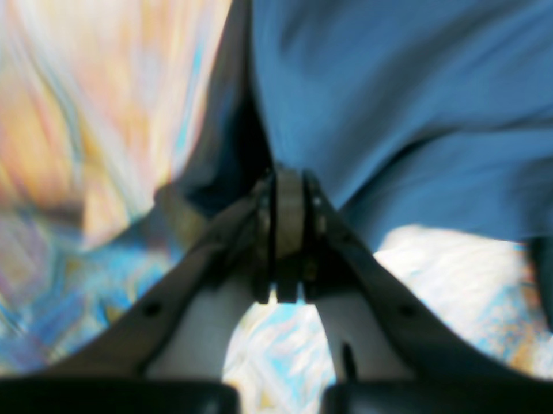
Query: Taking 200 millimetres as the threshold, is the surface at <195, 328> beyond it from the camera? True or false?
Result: false
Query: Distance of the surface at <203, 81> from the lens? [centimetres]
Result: 18.5 centimetres
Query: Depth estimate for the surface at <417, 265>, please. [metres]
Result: 0.267 metres
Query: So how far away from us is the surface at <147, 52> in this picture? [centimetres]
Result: 17.0 centimetres
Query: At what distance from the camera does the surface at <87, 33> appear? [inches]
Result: 6.2 inches
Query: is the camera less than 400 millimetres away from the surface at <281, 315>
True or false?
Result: true
